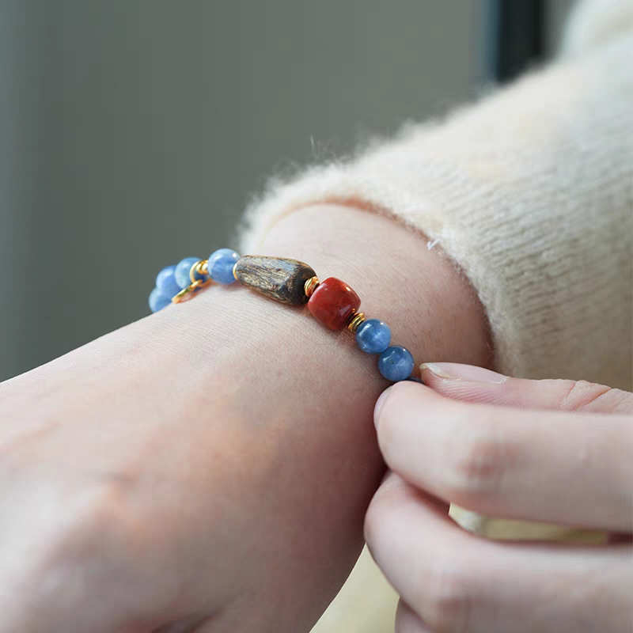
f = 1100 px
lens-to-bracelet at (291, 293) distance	9in
